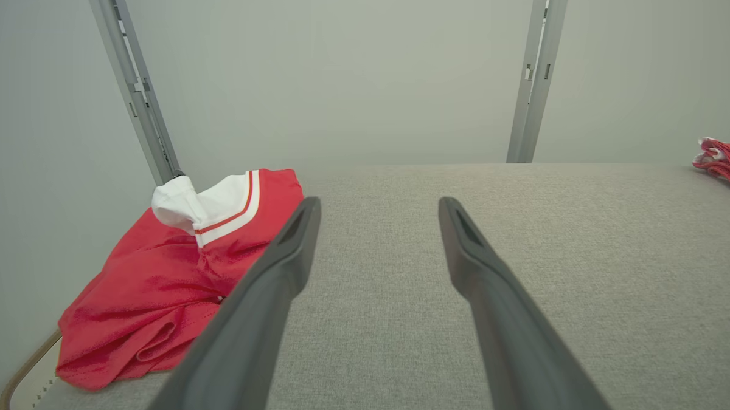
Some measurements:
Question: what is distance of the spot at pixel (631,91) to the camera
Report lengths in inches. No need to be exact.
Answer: 28 in

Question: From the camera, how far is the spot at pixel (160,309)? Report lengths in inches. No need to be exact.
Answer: 9 in

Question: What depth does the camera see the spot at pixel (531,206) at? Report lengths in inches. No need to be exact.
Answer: 15 in

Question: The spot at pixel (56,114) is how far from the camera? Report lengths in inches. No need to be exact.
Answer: 20 in

